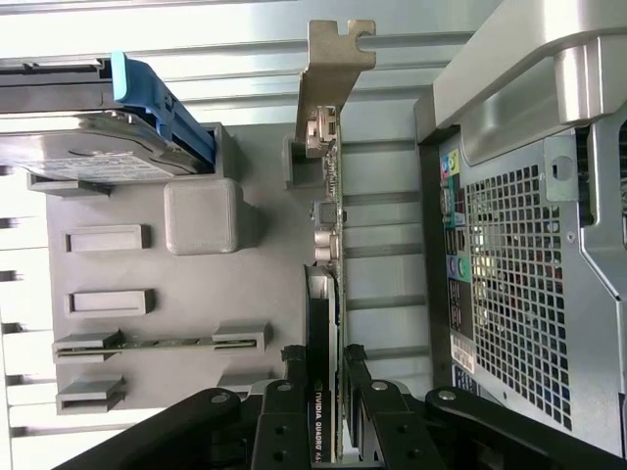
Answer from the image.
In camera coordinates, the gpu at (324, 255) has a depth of 156 millimetres.
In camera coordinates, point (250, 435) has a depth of 100 millimetres.
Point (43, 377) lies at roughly 294 millimetres from the camera.
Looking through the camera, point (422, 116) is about 264 millimetres away.
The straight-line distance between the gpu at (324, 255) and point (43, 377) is 273 millimetres.
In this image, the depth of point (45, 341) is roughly 293 millimetres.
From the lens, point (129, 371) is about 285 millimetres away.
